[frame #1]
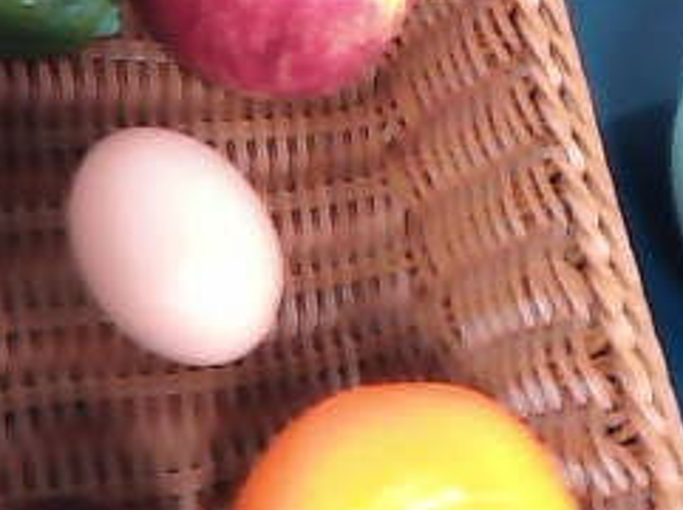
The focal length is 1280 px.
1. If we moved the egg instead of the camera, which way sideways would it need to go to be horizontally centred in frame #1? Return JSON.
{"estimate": "right"}
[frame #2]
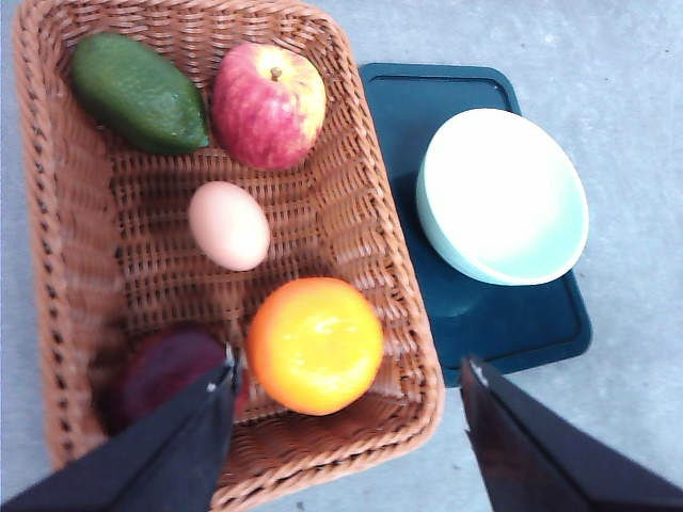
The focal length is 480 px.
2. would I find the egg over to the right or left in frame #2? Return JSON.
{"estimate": "left"}
